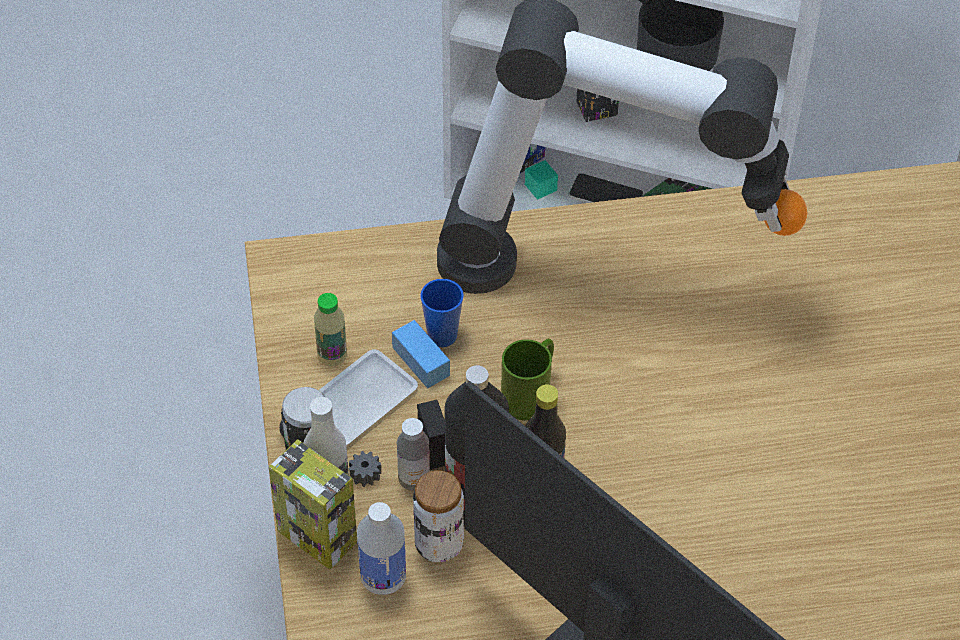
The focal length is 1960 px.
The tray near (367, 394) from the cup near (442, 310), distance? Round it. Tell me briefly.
0.2 meters
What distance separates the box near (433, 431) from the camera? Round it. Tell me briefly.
Looks like 2.8 meters.
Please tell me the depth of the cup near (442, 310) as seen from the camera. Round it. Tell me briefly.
3.0 meters.
